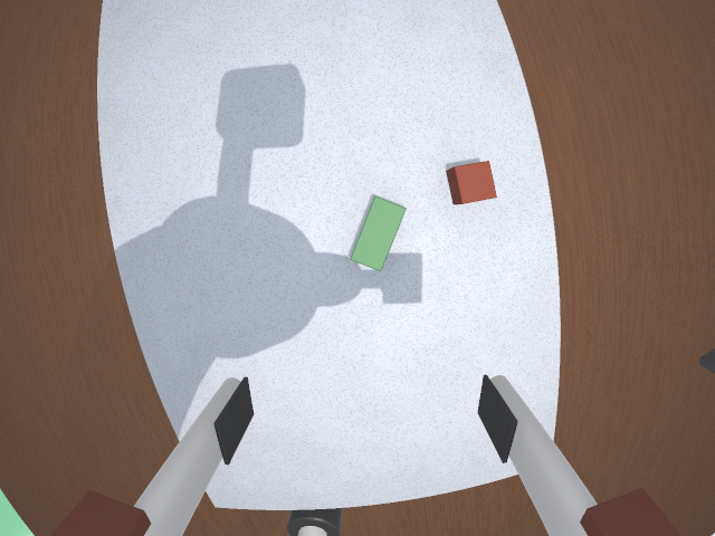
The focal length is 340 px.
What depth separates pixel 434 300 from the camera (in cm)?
38.8

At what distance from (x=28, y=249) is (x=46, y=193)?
0.335 meters

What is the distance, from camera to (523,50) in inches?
38.62

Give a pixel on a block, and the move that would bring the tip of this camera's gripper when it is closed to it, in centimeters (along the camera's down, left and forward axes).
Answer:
(378,233), offset (-9.3, -1.8, 21.5)

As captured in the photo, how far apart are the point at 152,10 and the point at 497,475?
2.878ft

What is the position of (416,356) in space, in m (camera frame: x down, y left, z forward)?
(0.108, -0.072, 0.400)

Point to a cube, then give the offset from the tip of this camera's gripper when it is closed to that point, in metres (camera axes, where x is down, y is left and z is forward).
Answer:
(470,182), offset (-0.145, -0.112, 0.186)

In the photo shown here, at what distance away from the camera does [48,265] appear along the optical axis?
116.7 centimetres

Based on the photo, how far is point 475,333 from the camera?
39.3cm

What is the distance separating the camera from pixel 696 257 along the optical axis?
107.7 centimetres

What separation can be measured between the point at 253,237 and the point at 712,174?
208.2cm

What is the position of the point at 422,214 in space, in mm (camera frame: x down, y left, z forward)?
(-59, -73, 373)

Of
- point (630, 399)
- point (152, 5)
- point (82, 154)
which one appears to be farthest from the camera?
point (630, 399)

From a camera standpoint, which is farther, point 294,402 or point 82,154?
point 82,154

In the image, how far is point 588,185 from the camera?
1.056 m

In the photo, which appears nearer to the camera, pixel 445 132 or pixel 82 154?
pixel 445 132

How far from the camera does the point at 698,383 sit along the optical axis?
3.895 feet

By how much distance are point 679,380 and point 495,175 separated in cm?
193.4

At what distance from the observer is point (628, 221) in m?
1.070
